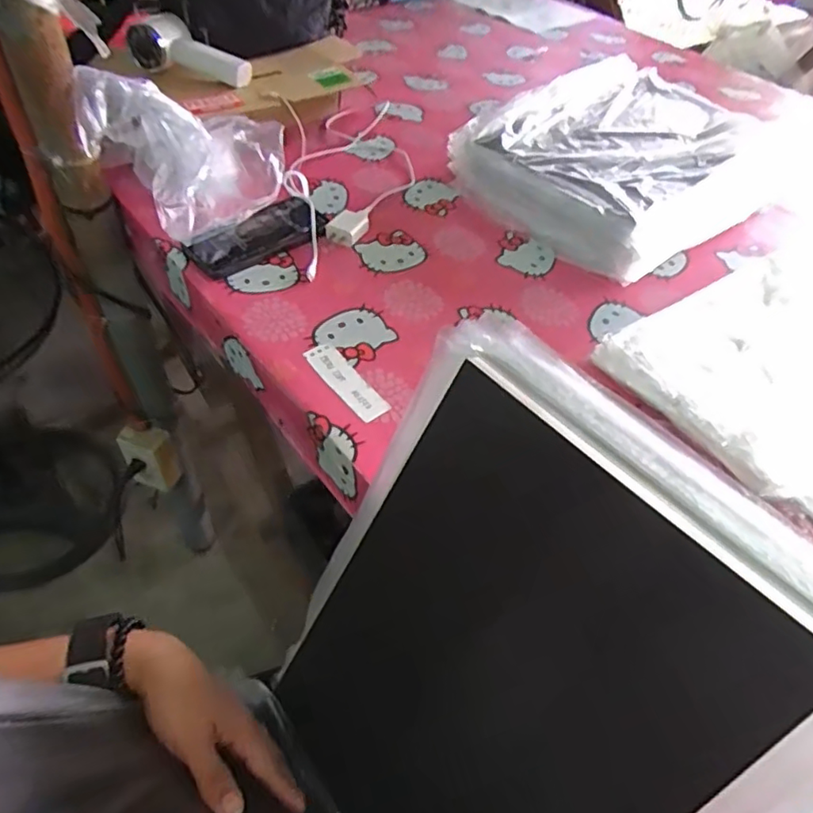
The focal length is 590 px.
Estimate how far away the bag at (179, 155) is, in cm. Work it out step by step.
Endpoints: (73, 108), (283, 179)
Actual span ≈ 25.6 cm
Span in pixels = sqrt((283 - 73)^2 + (179 - 108)^2) = 222 px
Distance = focal length * actual span / span in pixels = 590 * 25.6 / 222 = 68.0 cm
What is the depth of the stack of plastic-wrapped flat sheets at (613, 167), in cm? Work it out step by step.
Endpoints: (487, 111), (729, 229)
Actual span ≈ 36.5 cm
Span in pixels = sqrt((729 - 487)^2 + (229 - 111)^2) = 269 px
Distance = focal length * actual span / span in pixels = 590 * 36.5 / 269 = 80.1 cm
